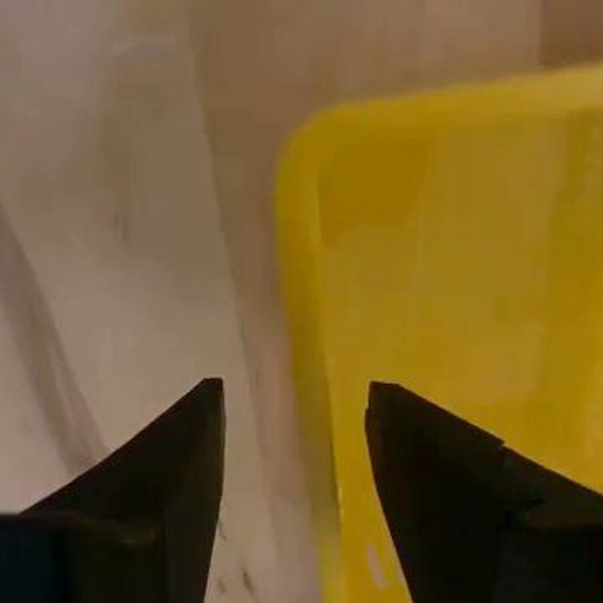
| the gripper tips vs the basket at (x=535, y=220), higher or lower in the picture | lower |
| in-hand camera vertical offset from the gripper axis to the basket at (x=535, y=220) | up by 2.9 centimetres |
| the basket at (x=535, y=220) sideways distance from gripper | right by 5.9 centimetres |
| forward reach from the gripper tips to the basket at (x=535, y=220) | 3.5 centimetres |
